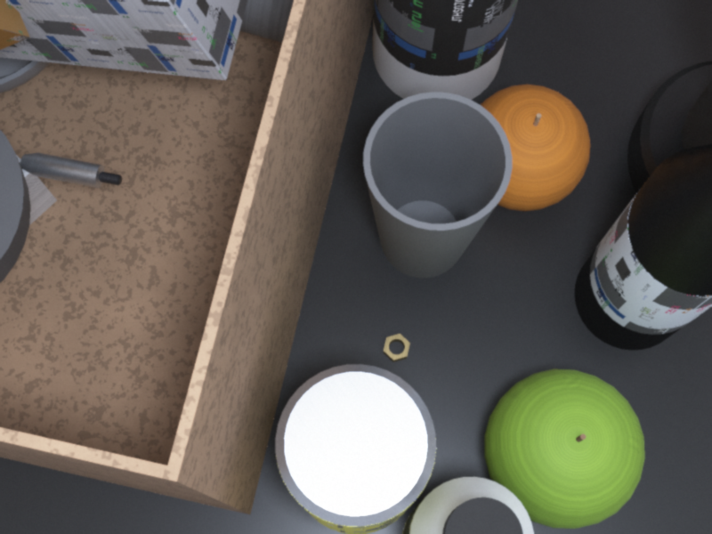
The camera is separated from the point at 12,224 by 48.8 centimetres.
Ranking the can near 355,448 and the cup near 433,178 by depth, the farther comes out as the cup.
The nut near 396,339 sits 54.4 centimetres from the camera.
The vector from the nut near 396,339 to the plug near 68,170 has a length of 19.1 centimetres.
